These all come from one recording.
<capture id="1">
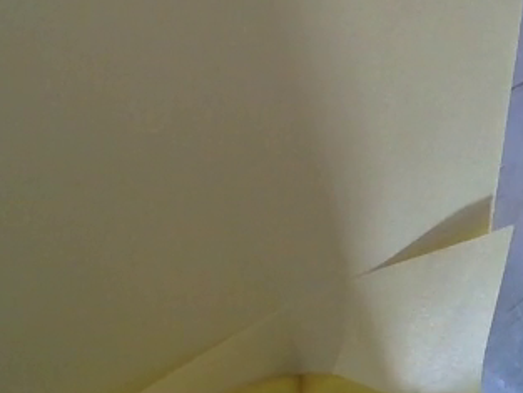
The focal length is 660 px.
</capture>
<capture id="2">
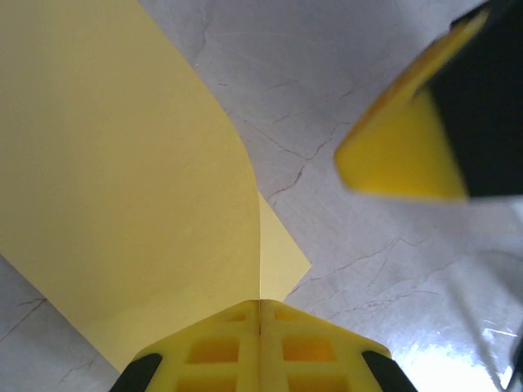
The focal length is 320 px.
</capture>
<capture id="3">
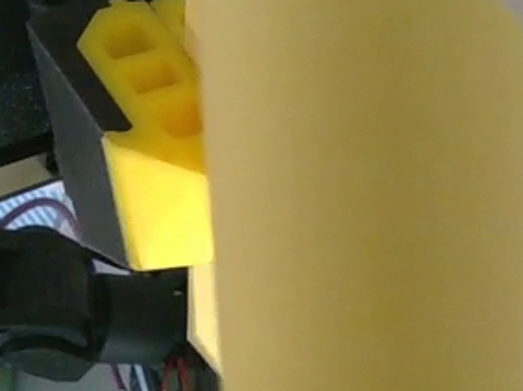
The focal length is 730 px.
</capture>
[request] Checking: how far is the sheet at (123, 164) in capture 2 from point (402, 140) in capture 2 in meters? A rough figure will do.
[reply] The distance is about 0.10 m.
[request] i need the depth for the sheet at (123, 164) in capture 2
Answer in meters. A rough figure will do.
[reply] Maybe 0.13 m.
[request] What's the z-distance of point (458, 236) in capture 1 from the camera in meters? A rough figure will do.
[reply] 0.11 m or so.
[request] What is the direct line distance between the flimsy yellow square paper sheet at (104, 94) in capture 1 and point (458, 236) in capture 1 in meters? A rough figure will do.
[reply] Roughly 0.07 m.
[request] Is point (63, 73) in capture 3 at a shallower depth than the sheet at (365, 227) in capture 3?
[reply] No
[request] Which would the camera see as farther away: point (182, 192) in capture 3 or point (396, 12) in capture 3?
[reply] Point (182, 192) in capture 3, I'd say.
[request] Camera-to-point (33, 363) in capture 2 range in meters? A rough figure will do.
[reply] It's 0.11 m away.
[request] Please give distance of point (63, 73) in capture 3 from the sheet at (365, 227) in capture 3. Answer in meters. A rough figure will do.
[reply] It comes to 0.11 m.
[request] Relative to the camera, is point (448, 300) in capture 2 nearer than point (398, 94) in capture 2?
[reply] No
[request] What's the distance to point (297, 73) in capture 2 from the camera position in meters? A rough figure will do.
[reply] Estimated at 0.18 m.
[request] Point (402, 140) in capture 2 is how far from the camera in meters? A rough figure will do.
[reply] 0.09 m or so.
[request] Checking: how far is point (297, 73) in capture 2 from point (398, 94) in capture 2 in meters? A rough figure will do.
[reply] I'd say 0.08 m.
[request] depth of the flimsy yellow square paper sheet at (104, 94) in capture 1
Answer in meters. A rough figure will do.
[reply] 0.06 m or so.
